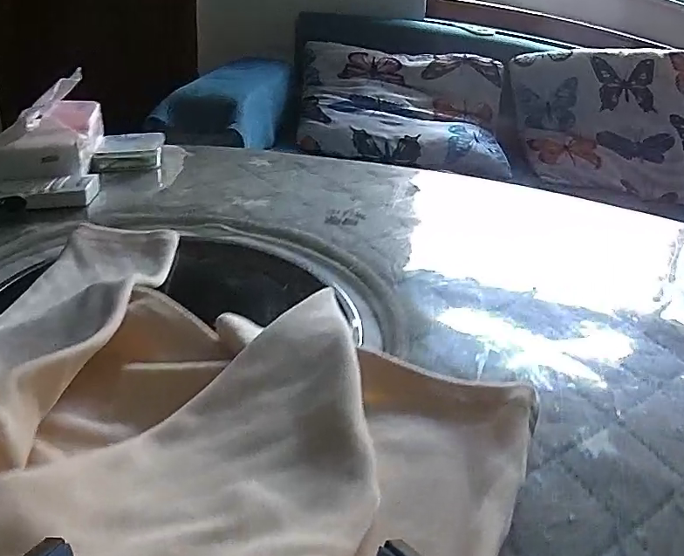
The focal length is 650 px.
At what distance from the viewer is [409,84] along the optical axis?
78.43 inches

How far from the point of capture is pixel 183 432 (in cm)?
24.6

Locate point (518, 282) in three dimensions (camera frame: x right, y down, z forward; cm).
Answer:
(12.4, 0.0, 44.4)

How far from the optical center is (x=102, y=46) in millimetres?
2576

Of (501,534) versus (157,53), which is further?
(157,53)

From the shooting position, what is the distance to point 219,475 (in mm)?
229

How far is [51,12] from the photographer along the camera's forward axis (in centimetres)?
257.0

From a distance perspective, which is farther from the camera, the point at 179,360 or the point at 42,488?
the point at 179,360

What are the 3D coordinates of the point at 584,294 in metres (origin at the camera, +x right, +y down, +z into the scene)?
(0.173, 0.006, 0.440)

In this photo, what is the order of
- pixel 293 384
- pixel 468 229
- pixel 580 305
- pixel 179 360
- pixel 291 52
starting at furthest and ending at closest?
pixel 291 52 > pixel 468 229 > pixel 580 305 > pixel 179 360 > pixel 293 384

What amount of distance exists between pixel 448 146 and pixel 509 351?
150.4 centimetres

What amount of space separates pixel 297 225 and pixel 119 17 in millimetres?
2471

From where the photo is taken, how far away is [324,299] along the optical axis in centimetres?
32.8

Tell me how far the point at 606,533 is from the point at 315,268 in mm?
260

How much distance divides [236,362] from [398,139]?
5.187 ft

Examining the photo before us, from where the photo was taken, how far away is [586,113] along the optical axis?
75.29 inches

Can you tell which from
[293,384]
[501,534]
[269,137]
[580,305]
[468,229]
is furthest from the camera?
[269,137]

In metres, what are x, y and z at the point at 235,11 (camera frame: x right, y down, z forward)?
(-0.347, -0.993, 2.228)

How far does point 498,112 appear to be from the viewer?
1.982 meters

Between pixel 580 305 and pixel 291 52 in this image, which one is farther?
pixel 291 52

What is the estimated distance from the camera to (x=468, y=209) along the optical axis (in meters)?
0.566

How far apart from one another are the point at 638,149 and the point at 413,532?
197.6 cm

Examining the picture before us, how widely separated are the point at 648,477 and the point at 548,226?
0.313m
